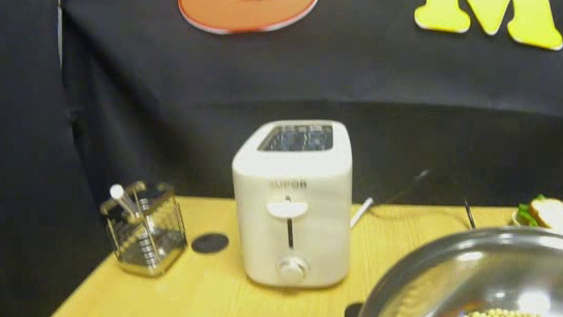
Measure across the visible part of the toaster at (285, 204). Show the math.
Physical span ≈ 11.0 cm
Edges: (236, 204), (351, 204)
Apparent span = 351 - 236 = 115 px
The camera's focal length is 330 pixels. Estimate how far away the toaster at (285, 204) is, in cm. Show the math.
Distance from the camera = focal length × physical span / apparent span = 330 × 11.0 / 115 = 31.6 cm
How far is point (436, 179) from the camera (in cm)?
60.6
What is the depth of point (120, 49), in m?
0.482
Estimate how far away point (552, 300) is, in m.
0.222
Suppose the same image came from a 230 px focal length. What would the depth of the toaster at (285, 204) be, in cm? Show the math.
Distance from the camera = focal length × physical span / apparent span = 230 × 11.0 / 115 = 22.0 cm
